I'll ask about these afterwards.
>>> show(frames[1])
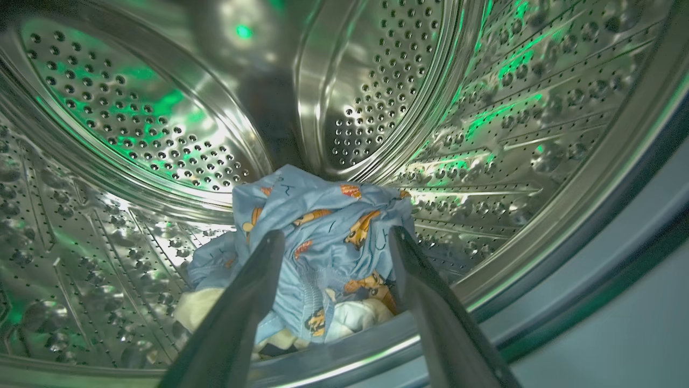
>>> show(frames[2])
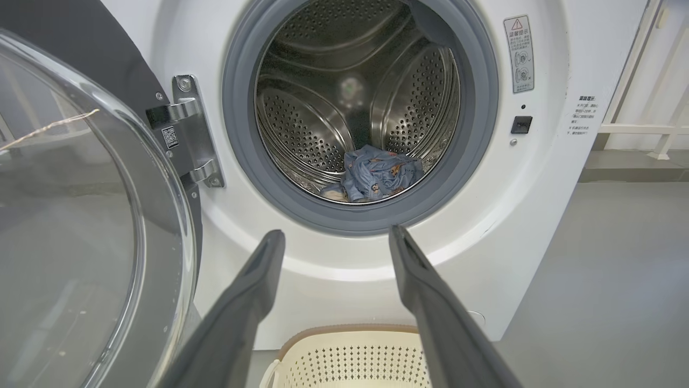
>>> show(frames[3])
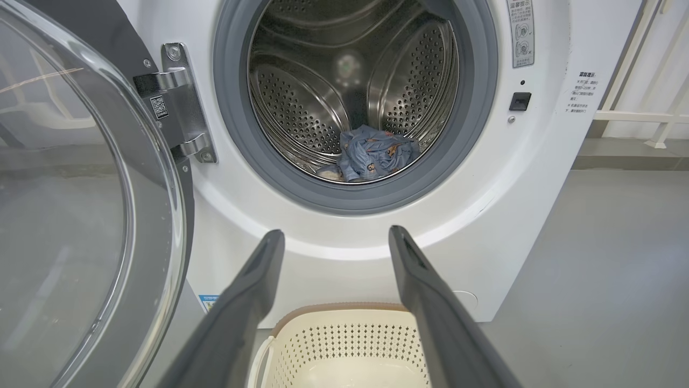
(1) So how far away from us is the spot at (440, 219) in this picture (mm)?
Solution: 415 millimetres
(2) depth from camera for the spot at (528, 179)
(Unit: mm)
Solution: 364 millimetres
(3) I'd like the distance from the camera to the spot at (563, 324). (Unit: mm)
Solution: 539 millimetres
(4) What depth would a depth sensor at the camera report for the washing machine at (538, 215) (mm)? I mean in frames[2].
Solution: 380 millimetres
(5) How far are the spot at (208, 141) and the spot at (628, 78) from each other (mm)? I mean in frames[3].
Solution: 1637 millimetres
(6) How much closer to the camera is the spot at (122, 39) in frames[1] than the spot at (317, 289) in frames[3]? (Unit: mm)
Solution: 214 millimetres
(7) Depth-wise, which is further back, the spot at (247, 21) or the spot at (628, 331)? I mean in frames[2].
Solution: The spot at (628, 331)
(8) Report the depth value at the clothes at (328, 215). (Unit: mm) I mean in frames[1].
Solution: 231 millimetres
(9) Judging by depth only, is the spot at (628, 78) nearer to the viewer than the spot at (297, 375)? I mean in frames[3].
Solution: No
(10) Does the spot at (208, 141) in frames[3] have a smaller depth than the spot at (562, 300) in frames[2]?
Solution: Yes
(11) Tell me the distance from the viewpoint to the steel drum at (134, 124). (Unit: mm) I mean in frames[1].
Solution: 321 millimetres
